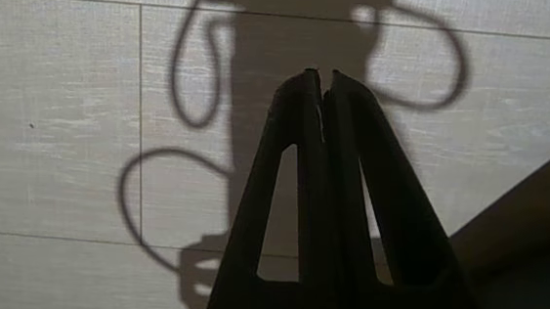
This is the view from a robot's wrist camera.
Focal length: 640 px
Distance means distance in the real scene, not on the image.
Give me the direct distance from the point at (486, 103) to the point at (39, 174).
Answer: Roughly 0.338 m
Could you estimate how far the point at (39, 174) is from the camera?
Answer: Roughly 0.486 m
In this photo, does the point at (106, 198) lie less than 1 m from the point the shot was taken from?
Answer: Yep
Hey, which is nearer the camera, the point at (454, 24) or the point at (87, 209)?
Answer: The point at (454, 24)
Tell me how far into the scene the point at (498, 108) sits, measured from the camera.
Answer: Roughly 0.457 m
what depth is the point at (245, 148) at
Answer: Roughly 0.472 m
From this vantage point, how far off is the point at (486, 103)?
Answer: Roughly 0.456 m
